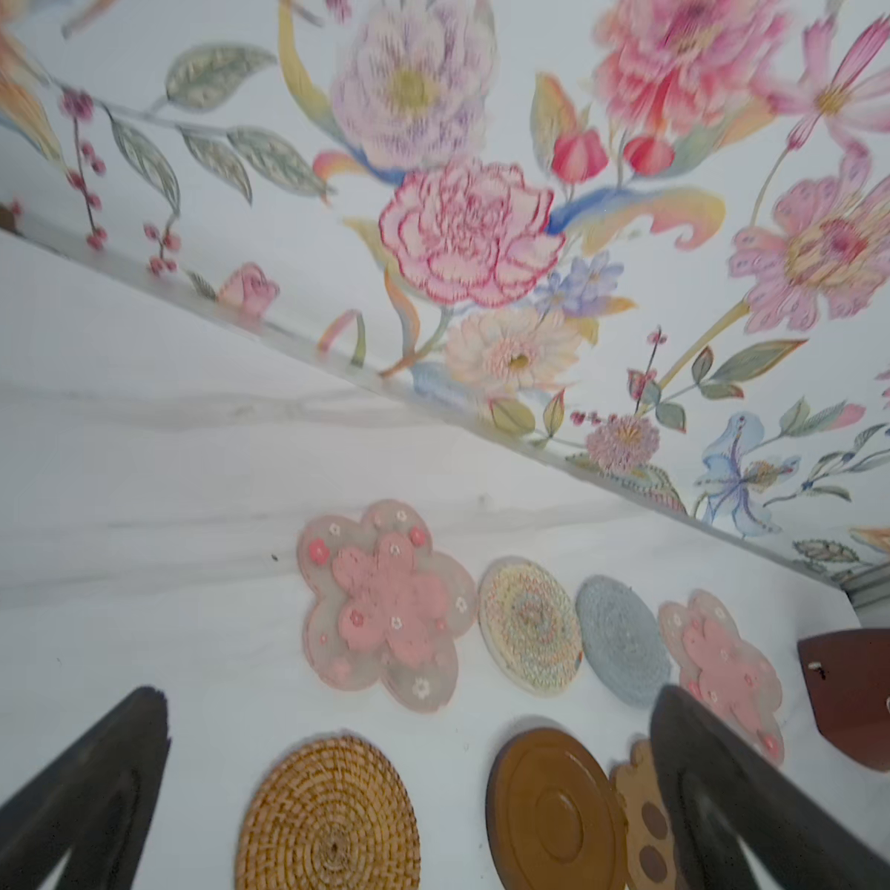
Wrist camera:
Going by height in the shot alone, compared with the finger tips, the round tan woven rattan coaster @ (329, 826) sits lower.
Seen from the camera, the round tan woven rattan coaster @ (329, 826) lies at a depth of 287 millimeters.
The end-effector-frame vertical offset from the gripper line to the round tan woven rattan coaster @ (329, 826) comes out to 230 millimeters down.
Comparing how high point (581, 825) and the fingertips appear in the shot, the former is lower.
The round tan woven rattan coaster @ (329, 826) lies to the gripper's left.
